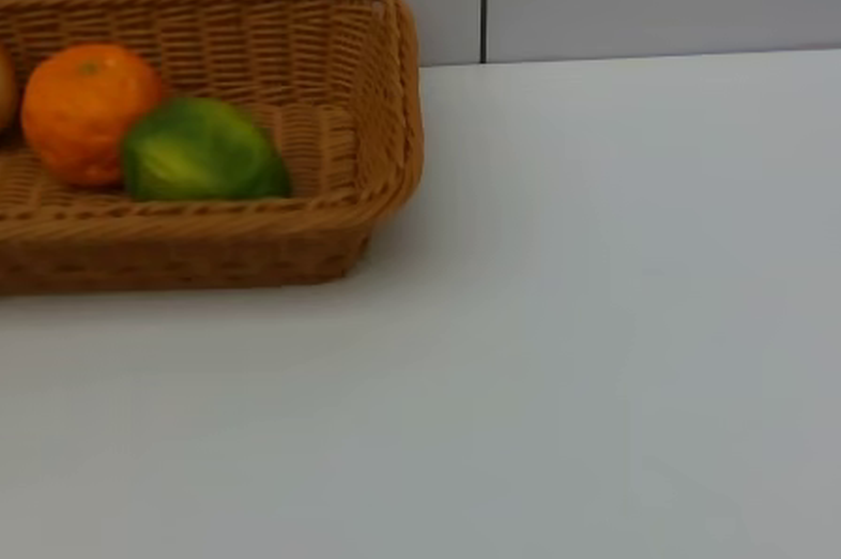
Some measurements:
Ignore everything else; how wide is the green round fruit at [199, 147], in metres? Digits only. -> 0.068
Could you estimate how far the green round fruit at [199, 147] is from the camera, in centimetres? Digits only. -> 50.6
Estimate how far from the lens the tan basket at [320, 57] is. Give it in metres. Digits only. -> 0.620
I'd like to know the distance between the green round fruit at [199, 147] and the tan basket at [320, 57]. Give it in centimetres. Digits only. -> 14.2
